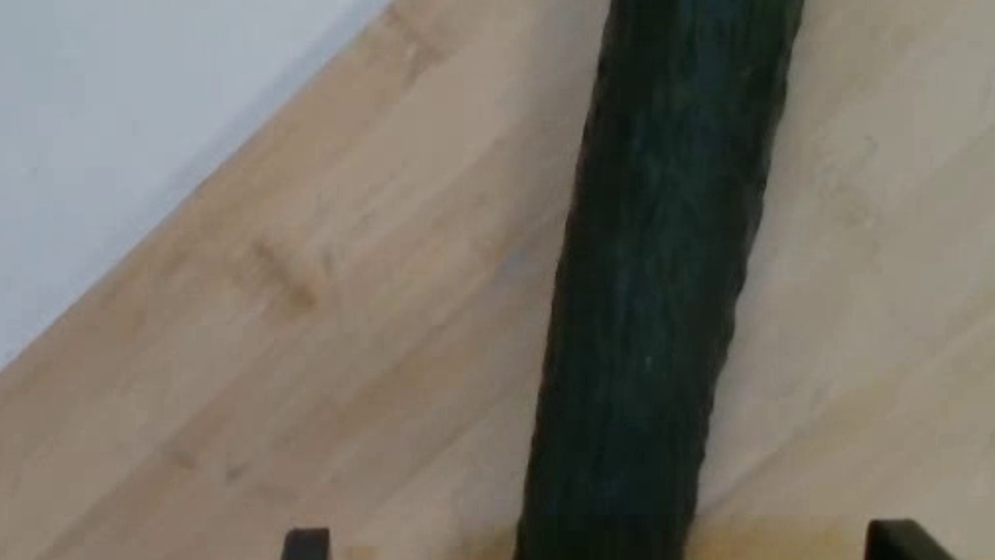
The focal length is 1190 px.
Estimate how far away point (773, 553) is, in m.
0.271
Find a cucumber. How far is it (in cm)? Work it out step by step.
Position in the image: (686, 109)
Endpoints: (555, 299), (731, 333)
Span in pixels = sqrt((731 - 555)**2 + (333 - 299)**2) = 179 px
Physical span ~ 3.8 cm
Distance = focal length * physical span / span in pixels = 1190 * 3.8 / 179 = 25.3 cm
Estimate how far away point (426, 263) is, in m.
0.300
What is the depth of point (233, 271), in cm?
31.4
